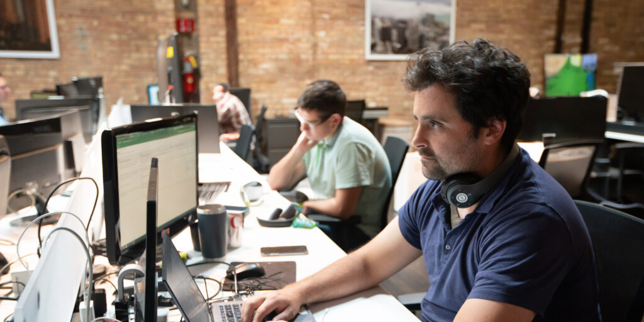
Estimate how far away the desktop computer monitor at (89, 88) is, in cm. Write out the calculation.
Endpoints: (72, 82), (103, 83)
Actual size ~ 33.0 cm
Size in the image = sqrt((103 - 72)**2 + (83 - 82)**2) = 31 px
Focal length ~ 440 px
Depth = focal length * actual size / size in the image = 440 * 33.0 / 31 = 468.4 cm
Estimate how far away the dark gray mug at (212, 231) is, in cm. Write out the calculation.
Endpoints: (211, 204), (215, 259)
Actual size ~ 18.4 cm
Size in the image = sqrt((215 - 211)**2 + (259 - 204)**2) = 55 px
Depth = focal length * actual size / size in the image = 440 * 18.4 / 55 = 147.2 cm
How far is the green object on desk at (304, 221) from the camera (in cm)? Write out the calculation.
Endpoints: (292, 223), (317, 225)
Actual size ~ 10.6 cm
Size in the image = sqrt((317 - 292)**2 + (225 - 223)**2) = 25 px
Depth = focal length * actual size / size in the image = 440 * 10.6 / 25 = 186.6 cm
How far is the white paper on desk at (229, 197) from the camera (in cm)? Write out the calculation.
Endpoints: (213, 202), (245, 202)
Actual size ~ 15.5 cm
Size in the image = 245 - 213 = 32 px
Depth = focal length * actual size / size in the image = 440 * 15.5 / 32 = 213.1 cm
